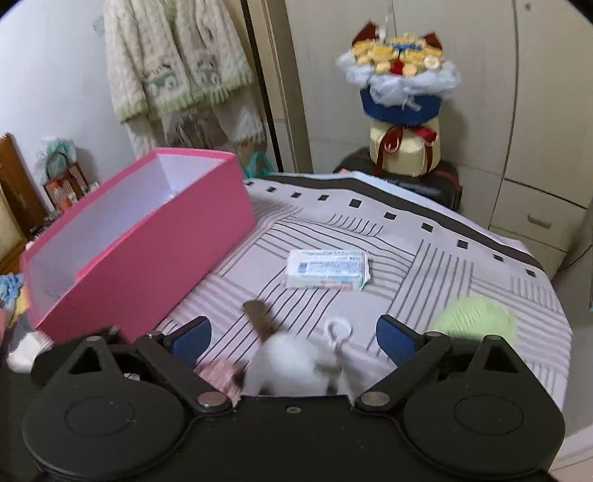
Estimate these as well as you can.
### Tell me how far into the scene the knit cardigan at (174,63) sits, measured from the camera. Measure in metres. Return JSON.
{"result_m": 0.737}

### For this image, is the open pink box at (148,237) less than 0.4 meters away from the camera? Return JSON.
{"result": true}

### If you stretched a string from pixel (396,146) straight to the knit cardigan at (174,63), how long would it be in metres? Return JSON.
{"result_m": 0.805}

